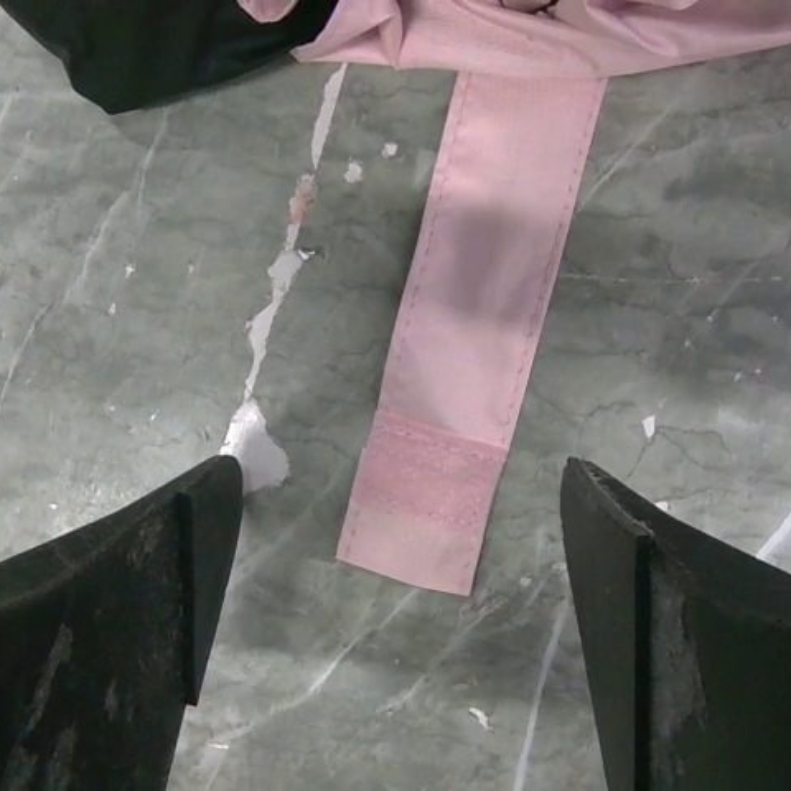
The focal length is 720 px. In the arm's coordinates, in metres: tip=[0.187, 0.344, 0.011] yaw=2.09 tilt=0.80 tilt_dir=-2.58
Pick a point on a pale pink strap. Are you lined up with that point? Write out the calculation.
Pale pink strap: pixel (519, 127)
Where the gripper would land if lowered vertically: (402, 479)
Error right in the image: about 0.024 m
Error up in the image: about 0.073 m
Image right, in the arm's axes = (cos(yaw), sin(yaw)) = (cos(2.09), sin(2.09)) = (-0.496, 0.868)
Image up, in the arm's axes = (-sin(yaw), cos(yaw)) = (-0.868, -0.496)
Move = error right * image right + error up * image up = 0.024 * (-0.496, 0.868) + 0.073 * (-0.868, -0.496) = (-0.075, -0.015) m
New position = tip + move = (0.187, 0.344) + (-0.075, -0.015) = (0.112, 0.329) m
Distance to move = sqrt((-0.075)^2 + (-0.015)^2) = 0.076 m
Lined up (within 0.02 m)? 0.076 >= 0.02, so no
